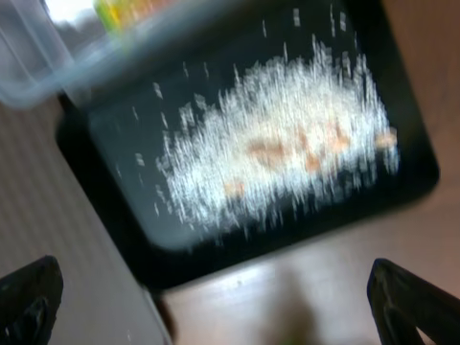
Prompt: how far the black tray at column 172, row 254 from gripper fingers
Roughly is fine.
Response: 9 inches.

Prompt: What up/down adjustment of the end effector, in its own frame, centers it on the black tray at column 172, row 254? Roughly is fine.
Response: Down by 6 inches.

